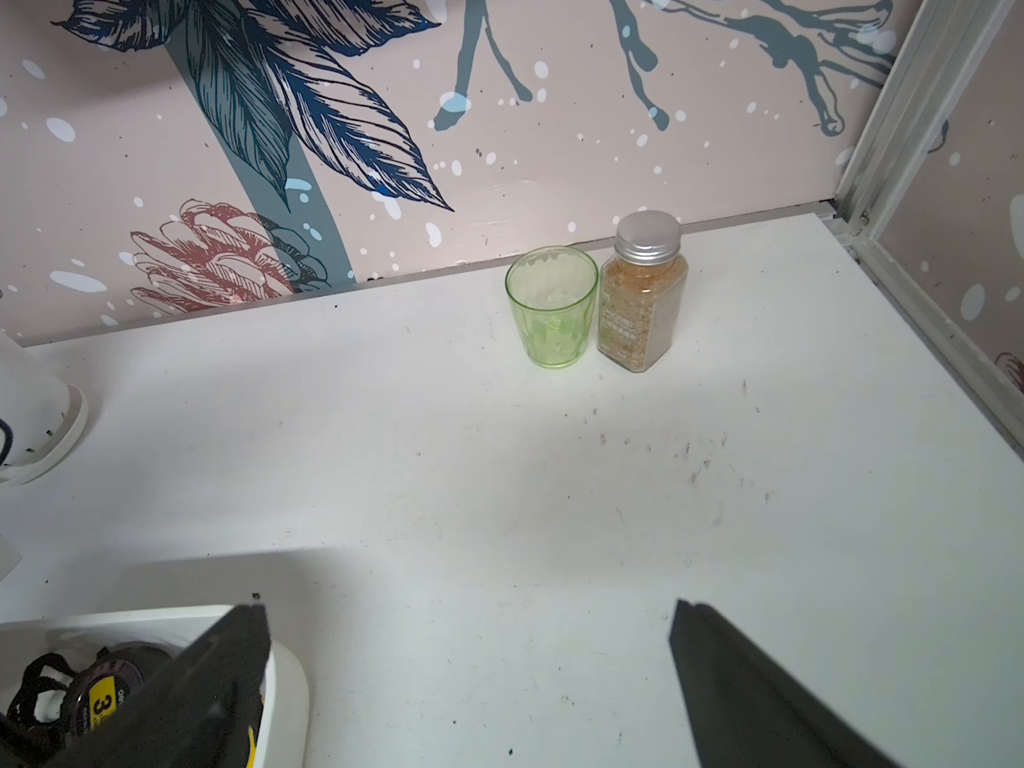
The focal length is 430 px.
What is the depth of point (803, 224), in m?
0.436
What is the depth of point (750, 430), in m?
0.321
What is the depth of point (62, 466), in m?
0.440
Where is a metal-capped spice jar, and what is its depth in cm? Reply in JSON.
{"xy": [646, 267], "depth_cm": 30.2}
